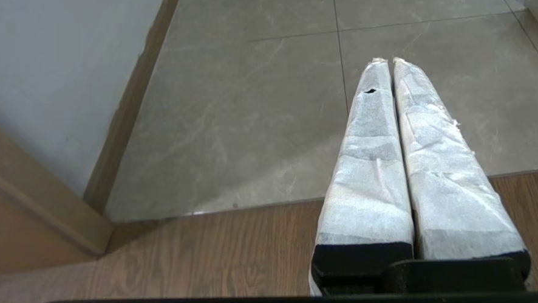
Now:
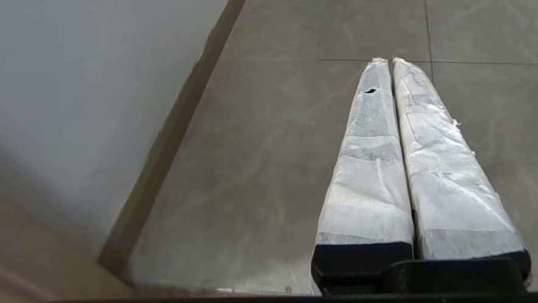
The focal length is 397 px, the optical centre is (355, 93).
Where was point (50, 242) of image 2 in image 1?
[45, 177]
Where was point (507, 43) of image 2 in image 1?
[398, 9]
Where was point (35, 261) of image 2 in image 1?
[37, 189]
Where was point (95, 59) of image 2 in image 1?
[56, 49]
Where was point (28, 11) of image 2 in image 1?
[2, 11]
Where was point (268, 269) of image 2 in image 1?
[219, 195]
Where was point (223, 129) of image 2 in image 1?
[170, 105]
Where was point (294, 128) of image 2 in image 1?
[230, 95]
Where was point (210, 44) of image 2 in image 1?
[150, 39]
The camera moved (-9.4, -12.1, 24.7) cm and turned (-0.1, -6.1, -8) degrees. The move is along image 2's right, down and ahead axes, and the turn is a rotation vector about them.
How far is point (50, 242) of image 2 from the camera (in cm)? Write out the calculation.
Same point in image 1: (45, 177)
Lens distortion: small
Corrected for the turn = (45, 177) rotated by (0.1, 6.1, 8) degrees = (100, 132)
Disparity in y = 132 - 242 = -110 px
Pixels from centre = 132 - 93 = 39 px
Depth = (focal length * move down - pixels from centre * move ahead) / disparity = (397 * (-12.1) - 39 * 24.7) / (-110) = (-4803.7 - 963.3) / (-110) = -5767 / (-110) = 52.4 cm
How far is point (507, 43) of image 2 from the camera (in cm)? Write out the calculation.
Same point in image 1: (398, 9)
Lens distortion: small
Corrected for the turn = (398, 9) rotated by (0.1, 6.1, 8) degrees = (453, 17)
Disparity in x = 453 - 507 = -54 px
Pixels from centre = 453 - 355 = 98 px
Depth = (focal length * move right - pixels from centre * move ahead) / disparity = (397 * (-9.4) - 98 * 24.7) / (-54) = (-3731.8 - 2420.6) / (-54) = -6152.4 / (-54) = 113.9 cm
